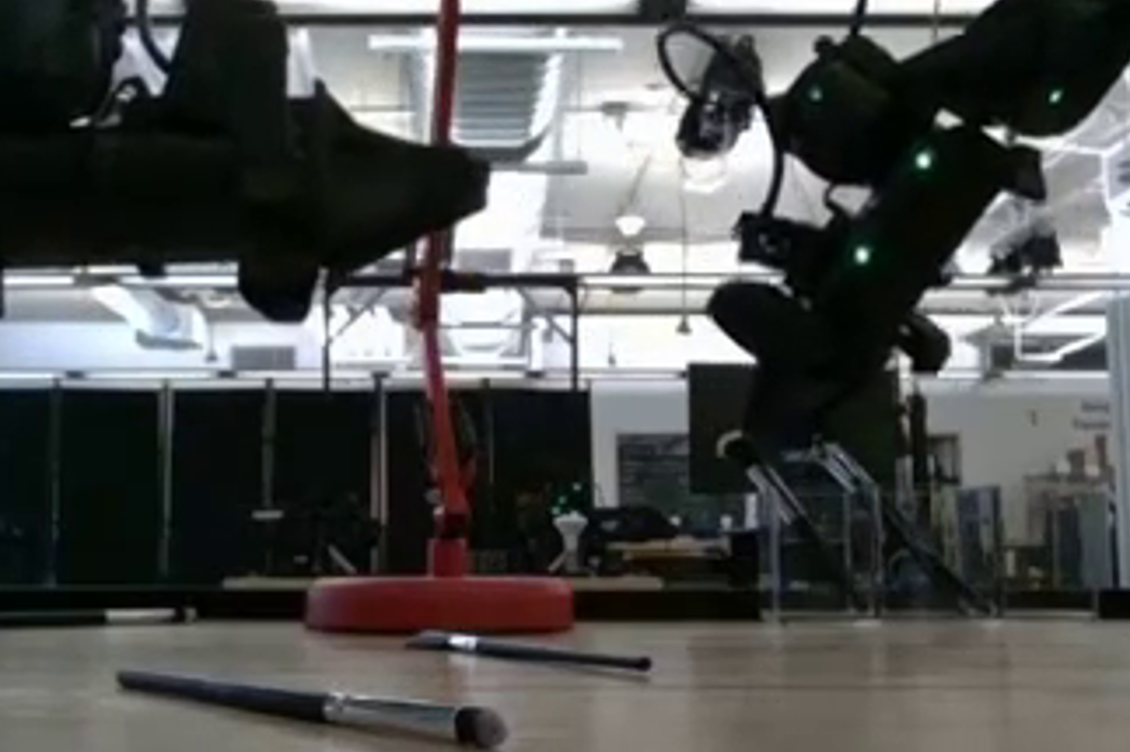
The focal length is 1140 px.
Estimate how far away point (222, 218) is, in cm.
44.8
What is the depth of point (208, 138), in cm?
44.8
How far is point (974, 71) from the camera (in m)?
0.57
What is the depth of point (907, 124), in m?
0.62
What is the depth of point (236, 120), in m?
0.38
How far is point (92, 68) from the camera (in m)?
0.46
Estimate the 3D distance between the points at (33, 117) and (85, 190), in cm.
6.0
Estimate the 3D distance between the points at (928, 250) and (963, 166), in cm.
4.8
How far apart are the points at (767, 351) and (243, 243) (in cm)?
29.1
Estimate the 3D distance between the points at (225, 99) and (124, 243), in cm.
8.8
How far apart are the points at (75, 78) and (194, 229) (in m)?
0.08
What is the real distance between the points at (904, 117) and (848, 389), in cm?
16.1
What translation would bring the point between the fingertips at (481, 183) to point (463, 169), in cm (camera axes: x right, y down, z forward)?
-0.7, -0.2, -1.7
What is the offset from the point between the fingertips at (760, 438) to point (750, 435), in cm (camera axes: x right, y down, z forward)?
-1.1, -0.2, -1.7
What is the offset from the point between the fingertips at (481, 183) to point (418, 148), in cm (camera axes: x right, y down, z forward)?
-2.6, -0.9, -2.3
